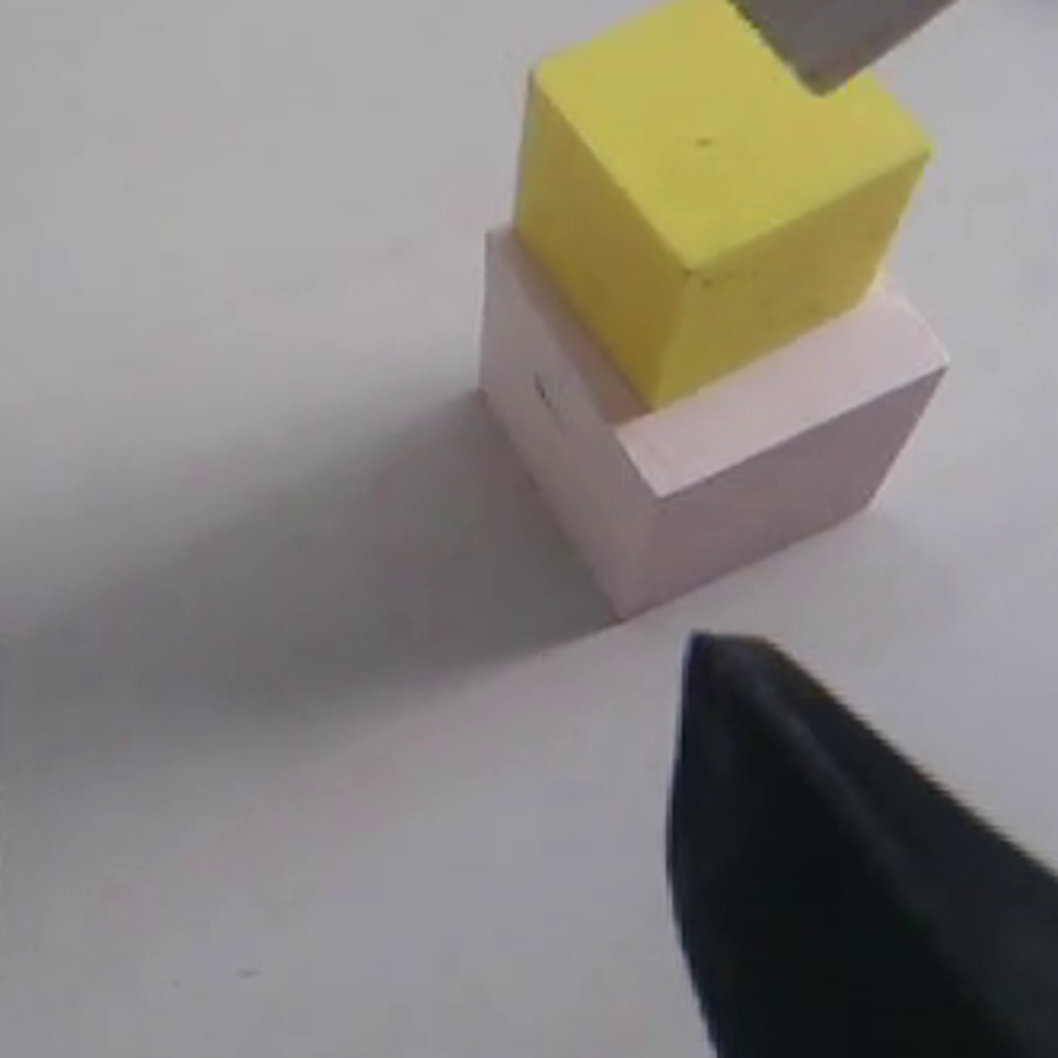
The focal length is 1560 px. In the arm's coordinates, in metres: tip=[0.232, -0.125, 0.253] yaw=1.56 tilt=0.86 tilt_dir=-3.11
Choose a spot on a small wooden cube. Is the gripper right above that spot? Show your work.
Small wooden cube: pixel (673, 495)
Where the gripper would land: (393, 1044)
Offset right in the image ≈ 0.066 m
Offset up in the image ≈ 0.107 m
Image right, in the arm's axes = (cos(yaw), sin(yaw)) = (cos(1.56), sin(1.56)) = (0.011, 1.000)
Image up, in the arm's axes = (-sin(yaw), cos(yaw)) = (-1.000, 0.011)
Move = offset right × image right + offset up × image up = 0.066 × (0.011, 1.000) + 0.107 × (-1.000, 0.011) = (-0.106, 0.067) m
Goal = tip + move = (0.232, -0.125) + (-0.106, 0.067) = (0.126, -0.058) m
Length of the move = √((-0.106)² + 0.067²) = 0.125 m
Lined up (within 0.02 m)? 0.125 ≥ 0.02, so no
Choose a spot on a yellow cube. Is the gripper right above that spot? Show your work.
Yellow cube: pixel (709, 208)
Where the gripper would land: (393, 1044)
Offset right in the image ≈ 0.067 m
Offset up in the image ≈ 0.143 m
Image right, in the arm's axes = (cos(yaw), sin(yaw)) = (cos(1.56), sin(1.56)) = (0.011, 1.000)
Image up, in the arm's axes = (-sin(yaw), cos(yaw)) = (-1.000, 0.011)
Move = offset right × image right + offset up × image up = 0.067 × (0.011, 1.000) + 0.143 × (-1.000, 0.011) = (-0.142, 0.069) m
Goal = tip + move = (0.232, -0.125) + (-0.142, 0.069) = (0.090, -0.056) m
Length of the move = √((-0.142)² + 0.069²) = 0.158 m
Lined up (within 0.02 m)? 0.158 ≥ 0.02, so no
